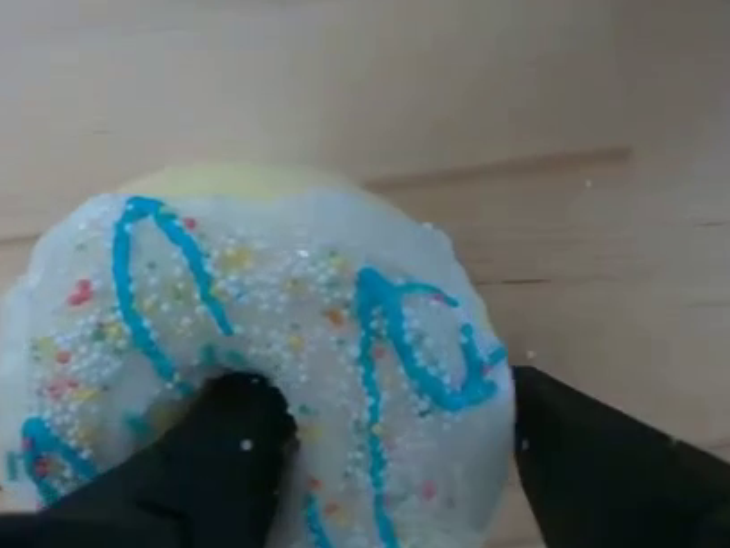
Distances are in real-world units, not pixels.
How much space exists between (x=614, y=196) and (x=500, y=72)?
0.03 metres

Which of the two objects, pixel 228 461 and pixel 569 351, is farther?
pixel 569 351

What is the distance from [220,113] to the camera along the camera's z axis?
0.344 feet

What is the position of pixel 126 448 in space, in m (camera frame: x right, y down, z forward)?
(-0.037, 0.027, 0.087)

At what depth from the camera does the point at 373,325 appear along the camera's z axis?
87mm

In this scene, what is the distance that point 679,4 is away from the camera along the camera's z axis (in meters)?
0.10

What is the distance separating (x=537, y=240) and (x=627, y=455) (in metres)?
0.04

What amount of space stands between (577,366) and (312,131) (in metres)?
0.06

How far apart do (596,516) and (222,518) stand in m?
0.05

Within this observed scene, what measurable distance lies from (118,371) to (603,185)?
87 mm

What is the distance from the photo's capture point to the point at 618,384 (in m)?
0.11

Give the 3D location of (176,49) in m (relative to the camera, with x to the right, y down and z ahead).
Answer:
(-0.034, -0.040, 0.104)

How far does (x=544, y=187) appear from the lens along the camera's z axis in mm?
105

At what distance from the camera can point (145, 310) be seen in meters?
0.09

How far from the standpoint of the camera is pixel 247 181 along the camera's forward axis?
3.98 inches

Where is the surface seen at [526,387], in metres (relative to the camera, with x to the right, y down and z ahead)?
(0.027, 0.019, 0.098)

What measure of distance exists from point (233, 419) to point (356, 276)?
27 millimetres

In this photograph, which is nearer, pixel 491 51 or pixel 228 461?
pixel 228 461

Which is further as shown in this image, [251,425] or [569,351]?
[569,351]

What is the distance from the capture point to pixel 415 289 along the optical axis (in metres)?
0.09

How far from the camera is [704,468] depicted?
0.07 m
